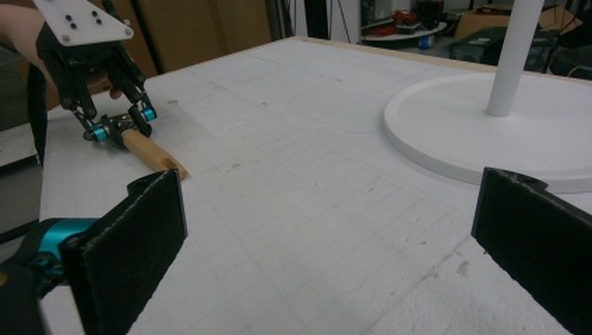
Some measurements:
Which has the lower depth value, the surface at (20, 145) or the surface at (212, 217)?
The surface at (212, 217).
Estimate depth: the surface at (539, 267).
7.1 cm.
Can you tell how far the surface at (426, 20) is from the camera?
291.2 cm.
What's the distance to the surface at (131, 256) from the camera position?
6.4 cm.
